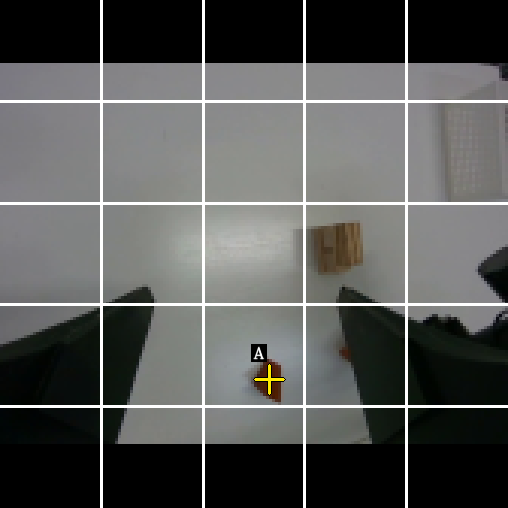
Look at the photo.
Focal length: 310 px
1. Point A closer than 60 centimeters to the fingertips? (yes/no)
Yes.
